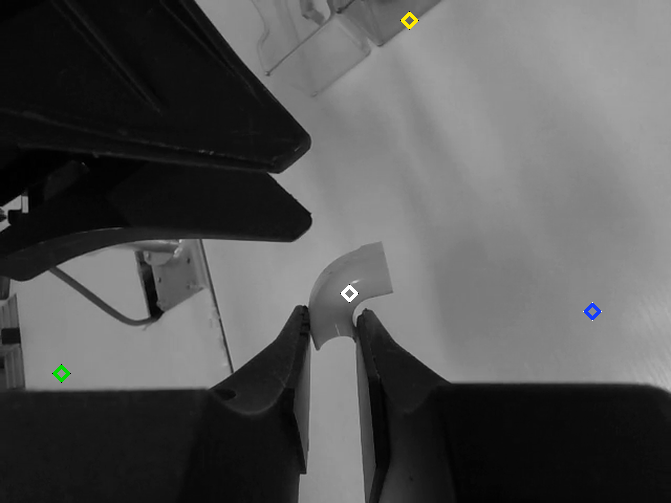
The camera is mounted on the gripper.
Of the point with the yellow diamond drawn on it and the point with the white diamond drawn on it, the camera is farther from the point with the yellow diamond drawn on it.
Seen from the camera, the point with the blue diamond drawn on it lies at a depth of 0.26 metres.
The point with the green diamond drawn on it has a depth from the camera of 0.65 metres.
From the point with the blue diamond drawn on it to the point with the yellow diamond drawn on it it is 0.28 metres.
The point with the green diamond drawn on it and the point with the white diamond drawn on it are 0.70 metres apart.
